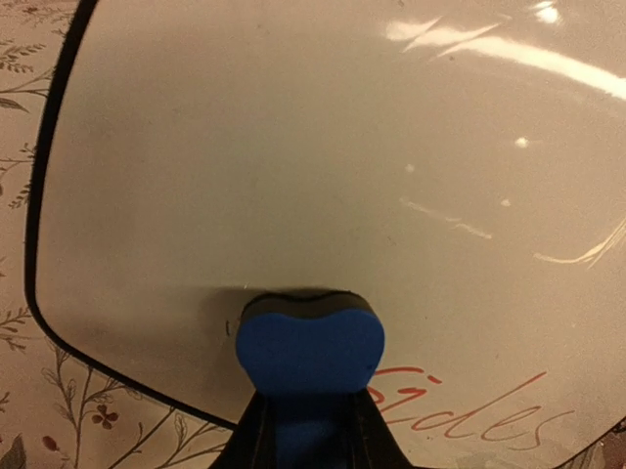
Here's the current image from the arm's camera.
true distance the small blue foam eraser block seen at (309, 347) to the faint handwritten word seen at (469, 417):
0.115 m.
depth reading for the faint handwritten word seen at (469, 417):
0.133 m.
the spot at pixel (153, 358) or the small blue foam eraser block seen at (309, 347) in front:
The small blue foam eraser block seen at (309, 347).
measured depth of the spot at pixel (52, 224):
0.092 m.
the spot at pixel (323, 266) distance from viewpoint:
0.095 m.
more remote of the spot at pixel (66, 263) and the spot at pixel (91, 103):
The spot at pixel (66, 263).
the spot at pixel (269, 222) z distance from camera:
0.089 m.
